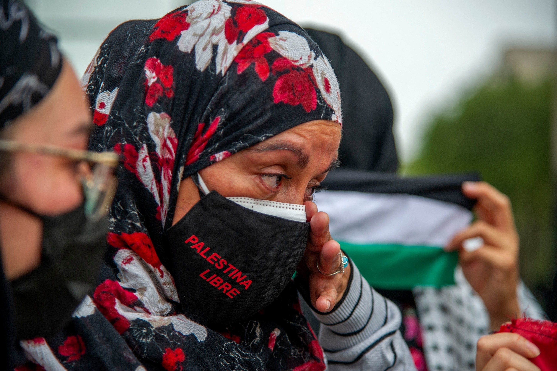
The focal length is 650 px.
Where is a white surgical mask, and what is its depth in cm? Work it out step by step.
Position in the image: (266, 206)
Edge pixels: (199, 186), (306, 218)
Size in pixels = sqrt((306 - 199)^2 + (218 - 186)^2) = 112 px
Physical size: about 8.9 cm
Depth = focal length * physical size / size in pixels = 650 * 8.9 / 112 = 51.7 cm
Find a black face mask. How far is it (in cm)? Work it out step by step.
Position in the image: (234, 256)
Edge pixels: (179, 294), (303, 207)
Size in pixels = sqrt((303 - 179)^2 + (294 - 207)^2) = 151 px
Physical size: about 11.7 cm
Depth = focal length * physical size / size in pixels = 650 * 11.7 / 151 = 50.4 cm
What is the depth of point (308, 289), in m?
0.61
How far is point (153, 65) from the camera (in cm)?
49.3
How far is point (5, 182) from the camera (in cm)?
36.5
